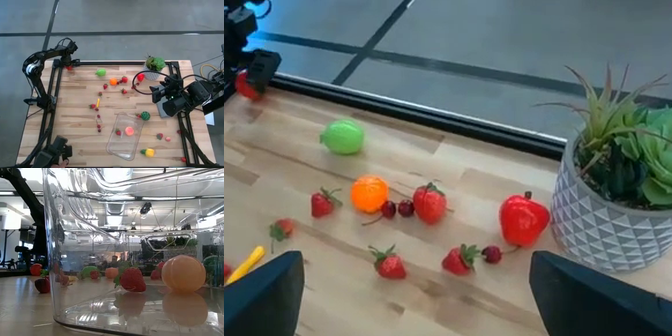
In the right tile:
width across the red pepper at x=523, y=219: 6 centimetres
